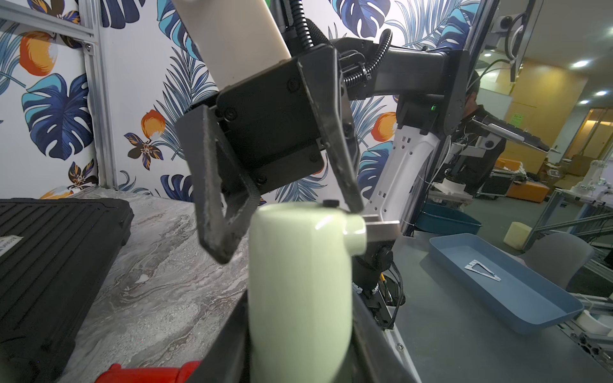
camera to the flashlight near (x=298, y=281) longer than camera to the surface at (x=235, y=121)? -> No
Are the camera and the surface at (x=393, y=82) less than 57 cm apart? -> Yes
What's the camera's distance to the surface at (x=110, y=174)? -> About 72.0 cm
Camera-to-surface at (x=67, y=37) range? -> About 52.6 cm
Give me the range from the camera to the surface at (x=441, y=159). -> About 64.8 cm
